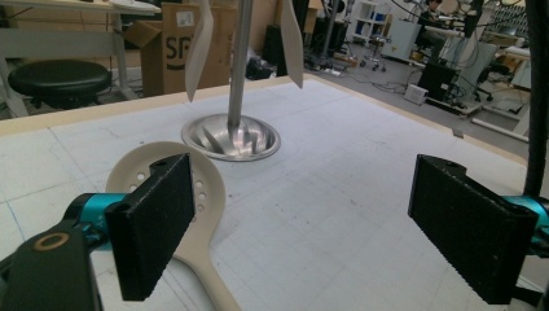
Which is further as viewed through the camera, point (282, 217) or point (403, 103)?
point (403, 103)

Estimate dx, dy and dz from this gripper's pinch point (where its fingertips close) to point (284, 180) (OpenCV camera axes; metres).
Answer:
(0.002, 0.025, 0.241)

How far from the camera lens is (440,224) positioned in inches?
3.09

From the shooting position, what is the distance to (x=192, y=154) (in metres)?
0.283

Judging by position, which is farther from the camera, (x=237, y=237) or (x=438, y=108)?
(x=438, y=108)

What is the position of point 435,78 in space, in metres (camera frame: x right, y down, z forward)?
(1.661, -0.793, 2.884)

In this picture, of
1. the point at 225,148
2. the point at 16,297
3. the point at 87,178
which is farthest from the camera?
the point at 225,148

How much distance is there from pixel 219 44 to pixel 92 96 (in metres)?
0.974

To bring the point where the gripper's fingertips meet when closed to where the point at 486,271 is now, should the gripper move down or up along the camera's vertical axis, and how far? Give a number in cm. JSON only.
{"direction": "down", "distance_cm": 1.9}

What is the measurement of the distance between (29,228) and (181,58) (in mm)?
1649

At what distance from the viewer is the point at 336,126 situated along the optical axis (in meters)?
0.528

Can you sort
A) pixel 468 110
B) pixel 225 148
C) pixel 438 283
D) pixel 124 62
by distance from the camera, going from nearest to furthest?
pixel 438 283, pixel 225 148, pixel 124 62, pixel 468 110

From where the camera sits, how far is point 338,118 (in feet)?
1.849

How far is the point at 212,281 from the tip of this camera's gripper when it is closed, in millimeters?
141

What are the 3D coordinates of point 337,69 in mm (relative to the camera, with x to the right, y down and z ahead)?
(803, -1104, 3610)

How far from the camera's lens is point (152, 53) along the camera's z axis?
167.8 centimetres

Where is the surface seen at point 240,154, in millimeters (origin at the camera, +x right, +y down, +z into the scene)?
(-47, 0, 382)

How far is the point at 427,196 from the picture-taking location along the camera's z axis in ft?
0.275

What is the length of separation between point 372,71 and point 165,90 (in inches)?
117.17

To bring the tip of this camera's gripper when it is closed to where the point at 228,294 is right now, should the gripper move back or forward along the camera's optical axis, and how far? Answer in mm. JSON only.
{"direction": "forward", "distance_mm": 89}

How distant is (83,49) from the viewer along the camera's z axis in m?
1.712

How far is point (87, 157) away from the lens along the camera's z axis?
1.079 ft

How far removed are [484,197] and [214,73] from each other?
199.4 centimetres

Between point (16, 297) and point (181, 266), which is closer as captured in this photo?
point (16, 297)

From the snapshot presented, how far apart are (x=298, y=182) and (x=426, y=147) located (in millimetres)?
304

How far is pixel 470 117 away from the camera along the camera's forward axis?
287.2 centimetres

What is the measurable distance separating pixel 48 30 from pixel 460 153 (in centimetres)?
205.4
